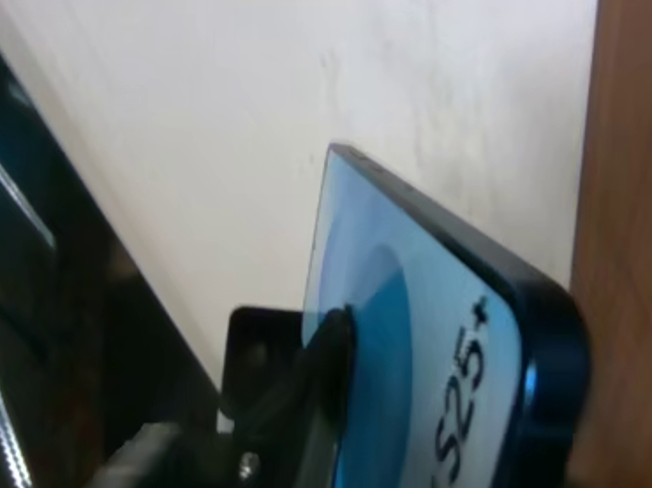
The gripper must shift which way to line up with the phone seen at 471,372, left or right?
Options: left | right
right
